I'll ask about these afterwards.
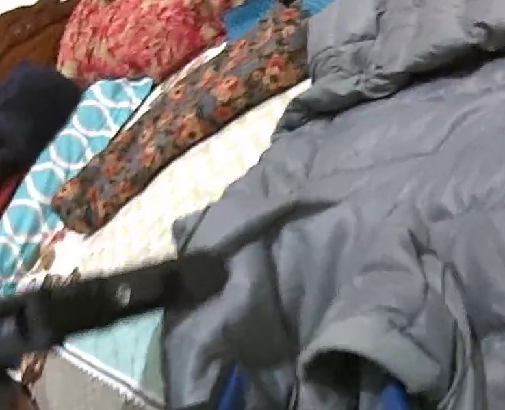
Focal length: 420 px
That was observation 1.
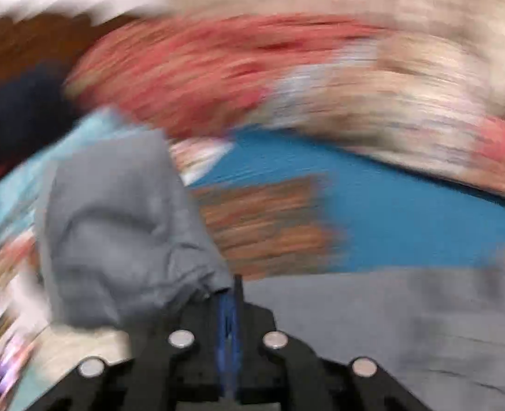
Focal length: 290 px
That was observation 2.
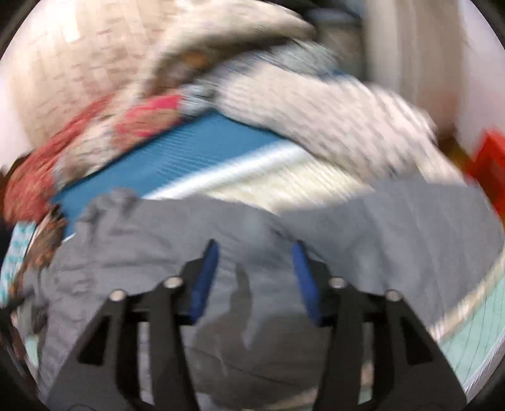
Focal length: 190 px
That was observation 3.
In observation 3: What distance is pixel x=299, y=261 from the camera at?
The estimated depth of pixel x=299, y=261 from the camera is 104 millimeters.
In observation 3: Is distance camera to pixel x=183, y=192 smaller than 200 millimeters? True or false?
False.
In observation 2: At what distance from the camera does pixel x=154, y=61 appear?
The distance from the camera to pixel x=154, y=61 is 778 millimeters.
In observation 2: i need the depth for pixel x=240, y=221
Pixel x=240, y=221 sits 446 millimeters from the camera.
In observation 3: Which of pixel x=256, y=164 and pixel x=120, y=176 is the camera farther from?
Comparing how far pixel x=256, y=164 and pixel x=120, y=176 are from the camera, the farther is pixel x=120, y=176.
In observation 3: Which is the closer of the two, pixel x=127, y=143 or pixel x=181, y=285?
Comparing pixel x=127, y=143 and pixel x=181, y=285, the smaller distance from the camera belongs to pixel x=181, y=285.
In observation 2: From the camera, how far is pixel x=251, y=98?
As far as I can tell, pixel x=251, y=98 is 587 millimeters from the camera.
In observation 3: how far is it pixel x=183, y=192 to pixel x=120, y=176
A string stretched from pixel x=183, y=192 to pixel x=120, y=176 would measure 309 millimeters.
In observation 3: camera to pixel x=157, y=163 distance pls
The camera depth at pixel x=157, y=163 is 433 millimeters.
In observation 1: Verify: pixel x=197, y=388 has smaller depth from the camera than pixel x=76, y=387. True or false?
True.
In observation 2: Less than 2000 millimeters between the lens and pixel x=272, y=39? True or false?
True.
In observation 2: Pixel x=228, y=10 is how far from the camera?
Pixel x=228, y=10 is at a depth of 1001 millimeters.
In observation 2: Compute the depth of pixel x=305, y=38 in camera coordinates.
The depth of pixel x=305, y=38 is 789 millimeters.
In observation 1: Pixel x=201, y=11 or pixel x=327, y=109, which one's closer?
Of pixel x=327, y=109 and pixel x=201, y=11, nearest the camera position is pixel x=327, y=109.
